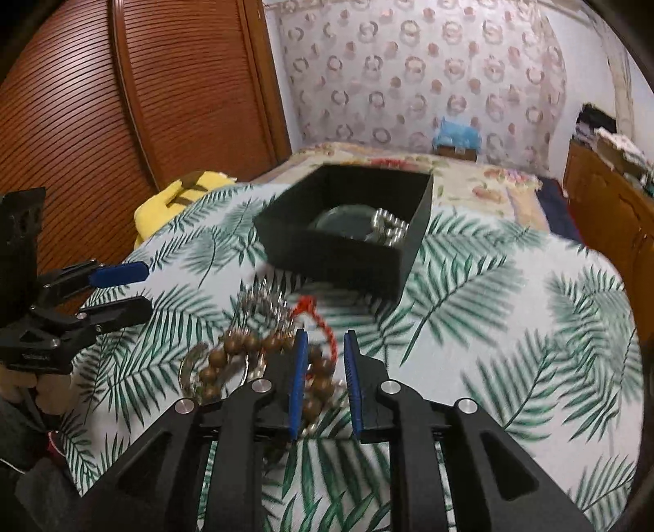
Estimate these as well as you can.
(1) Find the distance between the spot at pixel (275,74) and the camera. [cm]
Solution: Around 163.9 cm.
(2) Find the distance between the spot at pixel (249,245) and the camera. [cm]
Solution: Around 27.9 cm.
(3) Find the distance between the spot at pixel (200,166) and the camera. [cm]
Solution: Around 90.8 cm.
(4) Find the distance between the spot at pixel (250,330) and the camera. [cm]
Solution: Around 19.3 cm.
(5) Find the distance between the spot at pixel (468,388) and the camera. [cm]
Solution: Around 12.9 cm.
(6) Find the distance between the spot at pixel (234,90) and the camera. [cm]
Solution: Around 90.9 cm.
